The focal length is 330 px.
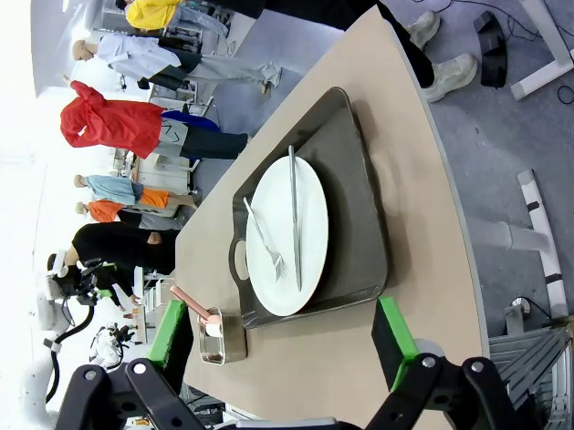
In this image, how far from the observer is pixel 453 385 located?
0.09m

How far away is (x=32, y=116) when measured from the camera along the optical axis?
124.33 inches

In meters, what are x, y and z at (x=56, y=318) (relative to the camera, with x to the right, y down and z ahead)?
(-0.657, 0.291, 0.745)

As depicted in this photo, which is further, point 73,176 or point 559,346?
point 73,176

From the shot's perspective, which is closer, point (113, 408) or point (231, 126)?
point (113, 408)

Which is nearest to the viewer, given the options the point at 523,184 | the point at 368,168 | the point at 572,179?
the point at 368,168

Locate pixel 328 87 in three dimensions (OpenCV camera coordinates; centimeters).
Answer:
(6.7, -20.5, 49.9)

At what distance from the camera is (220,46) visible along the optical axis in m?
3.85

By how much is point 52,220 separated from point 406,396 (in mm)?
4099

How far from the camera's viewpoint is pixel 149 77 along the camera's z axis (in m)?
1.95

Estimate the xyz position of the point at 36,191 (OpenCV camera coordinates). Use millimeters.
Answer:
(-2925, -286, 3085)

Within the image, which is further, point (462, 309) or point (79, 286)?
point (79, 286)

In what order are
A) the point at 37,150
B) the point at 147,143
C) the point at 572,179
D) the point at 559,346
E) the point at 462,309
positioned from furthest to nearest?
the point at 37,150
the point at 147,143
the point at 572,179
the point at 559,346
the point at 462,309

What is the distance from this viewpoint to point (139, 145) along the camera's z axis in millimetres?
2103

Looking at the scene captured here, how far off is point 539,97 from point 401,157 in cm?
91.7

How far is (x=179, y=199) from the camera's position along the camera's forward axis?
4.01 meters

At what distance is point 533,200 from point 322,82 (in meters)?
0.79

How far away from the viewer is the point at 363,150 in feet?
1.29

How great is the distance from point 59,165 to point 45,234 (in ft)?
2.82

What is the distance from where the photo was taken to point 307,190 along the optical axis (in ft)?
1.59

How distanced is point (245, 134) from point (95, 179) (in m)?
1.78

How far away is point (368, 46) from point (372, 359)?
42.1 centimetres

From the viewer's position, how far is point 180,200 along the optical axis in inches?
158.41
